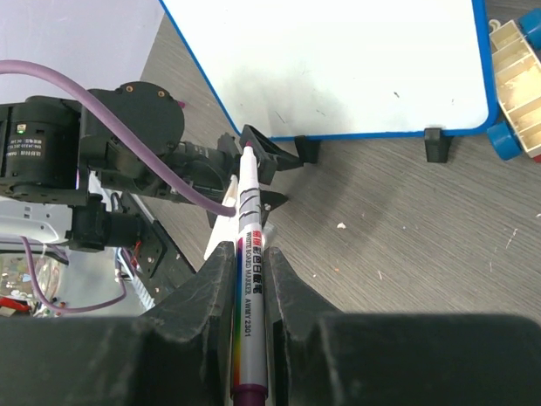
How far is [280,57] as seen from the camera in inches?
13.72

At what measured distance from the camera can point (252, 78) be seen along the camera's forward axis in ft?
1.335

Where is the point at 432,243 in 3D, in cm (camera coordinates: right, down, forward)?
(14.2, 3.5, 33.5)

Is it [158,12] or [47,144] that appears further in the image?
[158,12]

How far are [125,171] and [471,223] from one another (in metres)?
0.282

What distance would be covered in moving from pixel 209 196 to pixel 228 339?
0.253 m

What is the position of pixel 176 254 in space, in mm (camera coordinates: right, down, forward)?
(-150, 82, 597)

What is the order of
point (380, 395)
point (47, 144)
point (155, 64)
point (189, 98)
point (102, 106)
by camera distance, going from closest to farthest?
point (380, 395)
point (102, 106)
point (47, 144)
point (189, 98)
point (155, 64)

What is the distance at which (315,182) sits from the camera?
43.1cm

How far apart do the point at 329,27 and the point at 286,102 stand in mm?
104

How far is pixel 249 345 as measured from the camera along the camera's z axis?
103mm

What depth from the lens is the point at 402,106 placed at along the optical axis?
1.043ft

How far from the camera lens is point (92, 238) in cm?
58.5

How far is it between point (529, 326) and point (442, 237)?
0.319 metres

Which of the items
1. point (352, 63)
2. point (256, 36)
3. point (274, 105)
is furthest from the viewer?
point (274, 105)

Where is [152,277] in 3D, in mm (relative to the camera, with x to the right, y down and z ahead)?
(-202, 127, 635)

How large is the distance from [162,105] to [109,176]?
8.8cm

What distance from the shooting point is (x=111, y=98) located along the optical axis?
0.250m

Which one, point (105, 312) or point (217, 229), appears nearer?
point (217, 229)

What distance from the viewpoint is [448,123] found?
12.08 inches

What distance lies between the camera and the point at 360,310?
0.373 m

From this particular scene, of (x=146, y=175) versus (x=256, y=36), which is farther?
(x=256, y=36)

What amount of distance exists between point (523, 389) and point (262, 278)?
98 mm
